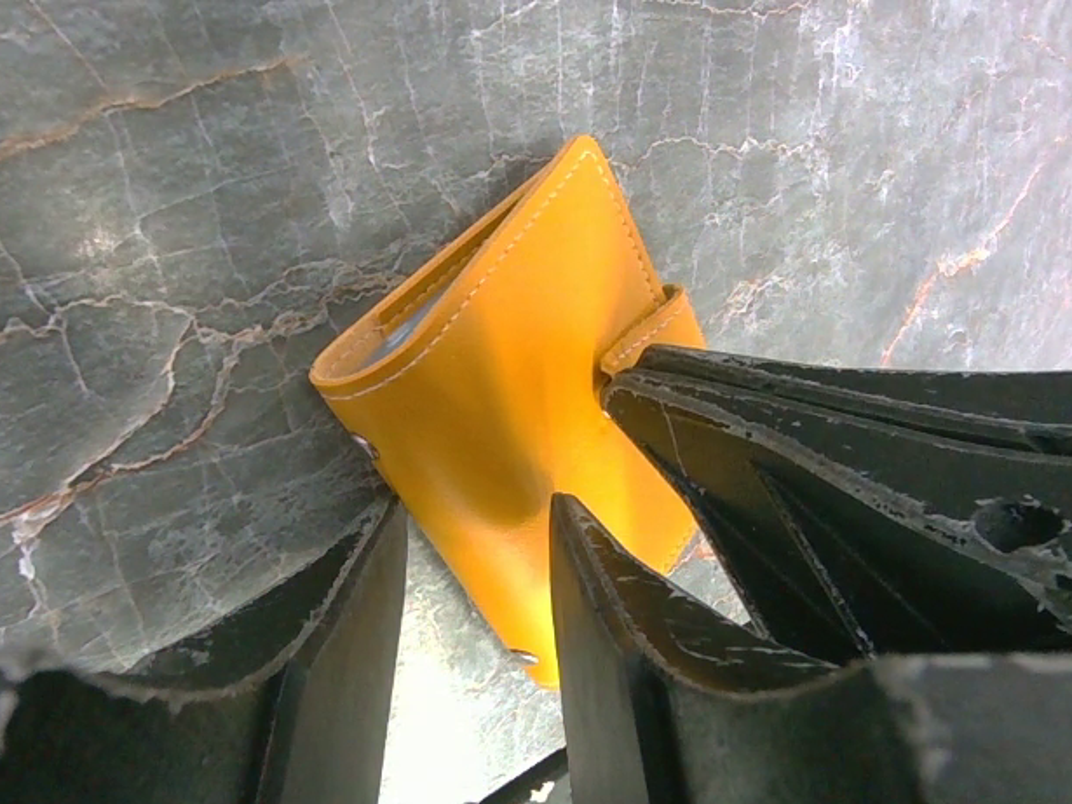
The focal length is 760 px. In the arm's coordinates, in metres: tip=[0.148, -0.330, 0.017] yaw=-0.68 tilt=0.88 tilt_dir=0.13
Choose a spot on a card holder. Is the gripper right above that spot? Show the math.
Card holder: at (461, 375)
Spot straight below the gripper: (470, 515)
Error right in the image ≈ -0.008 m
Error up in the image ≈ 0.031 m
Image right, in the arm's axes = (cos(yaw), sin(yaw)) = (cos(-0.68), sin(-0.68)) = (0.778, -0.629)
Image up, in the arm's axes = (-sin(yaw), cos(yaw)) = (0.629, 0.778)
Move = error right · image right + error up · image up = -0.008 · (0.778, -0.629) + 0.031 · (0.629, 0.778) = (0.013, 0.029) m
Target = tip + move = (0.148, -0.330) + (0.013, 0.029) = (0.161, -0.301) m
Distance to move = √(0.013² + 0.029²) = 0.032 m
Lined up (within 0.02 m)? 0.032 ≥ 0.02, so no
